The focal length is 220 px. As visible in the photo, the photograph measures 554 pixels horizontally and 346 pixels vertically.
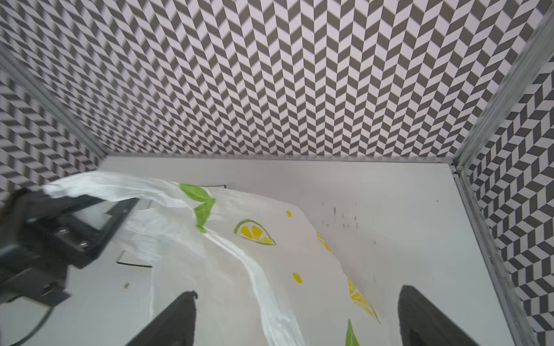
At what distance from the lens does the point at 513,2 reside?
1.101 ft

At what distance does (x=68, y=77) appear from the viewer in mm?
593

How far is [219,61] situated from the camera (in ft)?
1.61

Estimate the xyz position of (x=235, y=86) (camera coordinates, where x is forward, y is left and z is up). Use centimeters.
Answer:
(53.2, 9.7, 19.3)

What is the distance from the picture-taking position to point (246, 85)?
1.721 feet

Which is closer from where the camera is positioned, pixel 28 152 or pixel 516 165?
pixel 516 165

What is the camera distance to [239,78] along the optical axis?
1.689 feet

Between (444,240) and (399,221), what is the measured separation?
0.314ft

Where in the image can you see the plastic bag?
(258, 244)

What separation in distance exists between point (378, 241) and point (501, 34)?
0.42 meters

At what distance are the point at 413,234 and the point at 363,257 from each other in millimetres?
129

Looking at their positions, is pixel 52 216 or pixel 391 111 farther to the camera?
pixel 391 111

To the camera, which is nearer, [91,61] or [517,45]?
[517,45]

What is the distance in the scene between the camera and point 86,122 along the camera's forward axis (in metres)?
0.72

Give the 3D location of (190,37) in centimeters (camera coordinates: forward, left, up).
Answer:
(46.5, 17.7, 26.4)

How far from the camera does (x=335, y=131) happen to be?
1.892 feet

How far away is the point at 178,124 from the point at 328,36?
465 mm

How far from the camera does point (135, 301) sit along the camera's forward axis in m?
0.49
